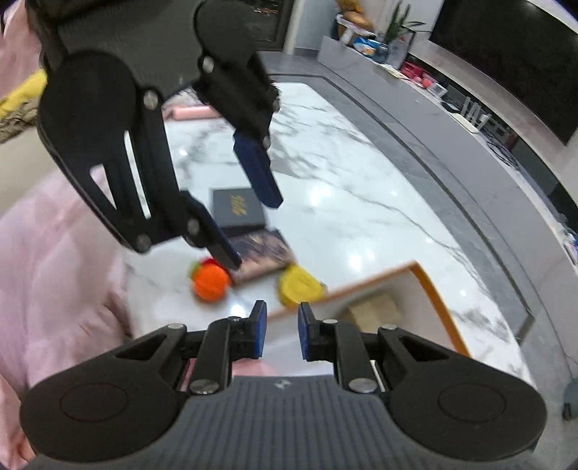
Estimate the camera's range to the surface at (x=478, y=219).
1.24m
What is the distance between the camera and the surface at (x=154, y=47)?
0.09m
Check if the surface at (x=176, y=337) is closer to camera than the surface at (x=485, y=133). Yes or no?
yes
Please compute the straight-line distance between the surface at (x=323, y=41) and the surface at (x=485, y=133).
1.74m
Find the distance between the surface at (x=319, y=214) and the camera.
0.39m
Work out how far the surface at (x=432, y=89) is from the camera's viewpoint.
1.53m
